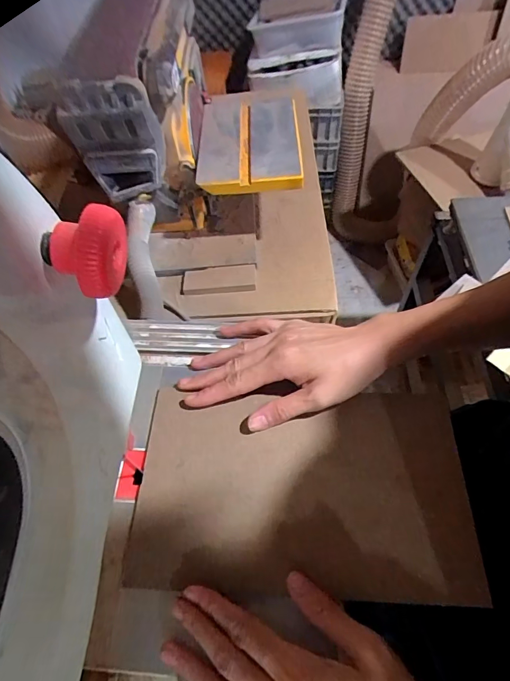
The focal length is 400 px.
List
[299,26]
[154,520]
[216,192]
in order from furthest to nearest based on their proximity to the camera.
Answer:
[299,26] > [216,192] > [154,520]

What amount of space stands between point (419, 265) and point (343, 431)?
94.6 cm

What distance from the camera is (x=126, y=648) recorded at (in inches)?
10.45

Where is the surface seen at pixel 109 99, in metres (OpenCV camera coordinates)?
(-0.177, -0.292, 0.486)

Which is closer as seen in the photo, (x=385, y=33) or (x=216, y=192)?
(x=216, y=192)

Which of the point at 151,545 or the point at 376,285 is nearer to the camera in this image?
the point at 151,545

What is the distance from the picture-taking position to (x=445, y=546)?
0.932ft

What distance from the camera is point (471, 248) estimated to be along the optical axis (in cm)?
85.0

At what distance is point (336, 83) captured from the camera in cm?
146.5

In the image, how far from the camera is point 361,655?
0.767 ft

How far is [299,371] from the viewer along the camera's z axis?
0.326 m

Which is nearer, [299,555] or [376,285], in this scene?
[299,555]

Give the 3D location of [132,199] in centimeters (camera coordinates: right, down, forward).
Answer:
(-19.0, -21.9, 62.2)

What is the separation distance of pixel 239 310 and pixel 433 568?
1.353 ft

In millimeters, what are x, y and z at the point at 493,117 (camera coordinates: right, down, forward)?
(839, -783, 1405)

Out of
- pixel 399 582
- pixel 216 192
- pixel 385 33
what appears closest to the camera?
pixel 399 582

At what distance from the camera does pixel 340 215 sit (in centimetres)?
185.4

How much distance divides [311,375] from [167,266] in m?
0.402

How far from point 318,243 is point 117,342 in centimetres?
53.4

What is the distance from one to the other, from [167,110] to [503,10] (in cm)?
182.0

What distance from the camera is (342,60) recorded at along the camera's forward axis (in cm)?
151.0

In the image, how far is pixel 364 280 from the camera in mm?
1736

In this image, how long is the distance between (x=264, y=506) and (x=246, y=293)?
37.4 centimetres
